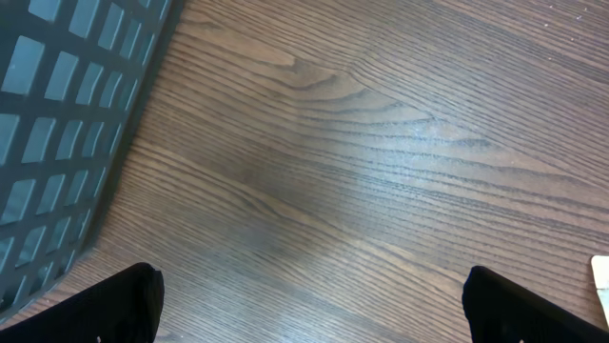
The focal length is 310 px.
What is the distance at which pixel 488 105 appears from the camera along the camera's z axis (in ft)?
0.88

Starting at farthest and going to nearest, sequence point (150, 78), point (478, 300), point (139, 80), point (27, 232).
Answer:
point (150, 78), point (139, 80), point (27, 232), point (478, 300)

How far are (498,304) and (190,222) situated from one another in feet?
0.86

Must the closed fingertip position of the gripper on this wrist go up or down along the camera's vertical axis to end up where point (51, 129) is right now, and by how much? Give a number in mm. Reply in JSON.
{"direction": "up", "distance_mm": 58}

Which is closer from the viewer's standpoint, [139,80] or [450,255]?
[139,80]

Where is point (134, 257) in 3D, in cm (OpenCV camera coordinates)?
(-16.4, 8.1, 29.3)

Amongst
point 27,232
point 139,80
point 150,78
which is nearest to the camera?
point 27,232

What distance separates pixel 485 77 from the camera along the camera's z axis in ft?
0.88

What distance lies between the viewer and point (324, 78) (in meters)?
0.27

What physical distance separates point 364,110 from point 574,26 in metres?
0.19

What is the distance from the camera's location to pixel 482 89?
0.27m

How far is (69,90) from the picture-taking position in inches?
6.66

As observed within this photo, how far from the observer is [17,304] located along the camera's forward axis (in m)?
0.20

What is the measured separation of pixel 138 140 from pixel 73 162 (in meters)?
0.09

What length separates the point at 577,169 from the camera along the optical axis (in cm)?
26.8

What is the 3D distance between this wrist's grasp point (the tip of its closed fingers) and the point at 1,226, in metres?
0.17

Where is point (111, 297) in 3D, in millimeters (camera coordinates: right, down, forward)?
(-50, 32, 78)

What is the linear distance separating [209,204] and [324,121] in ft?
0.42

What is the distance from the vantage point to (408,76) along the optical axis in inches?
10.61

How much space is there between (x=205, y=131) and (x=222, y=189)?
0.06m

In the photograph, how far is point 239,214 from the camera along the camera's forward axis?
285 millimetres

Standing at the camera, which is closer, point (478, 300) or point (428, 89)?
point (478, 300)

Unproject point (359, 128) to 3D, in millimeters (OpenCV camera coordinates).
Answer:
(47, -40, 274)

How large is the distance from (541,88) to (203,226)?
32.5 cm

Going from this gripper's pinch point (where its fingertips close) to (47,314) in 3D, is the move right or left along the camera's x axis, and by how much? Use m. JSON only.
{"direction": "left", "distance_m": 0.054}

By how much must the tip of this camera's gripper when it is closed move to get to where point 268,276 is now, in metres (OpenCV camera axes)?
(-0.034, 0.063, 0.193)

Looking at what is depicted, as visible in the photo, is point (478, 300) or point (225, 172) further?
point (225, 172)
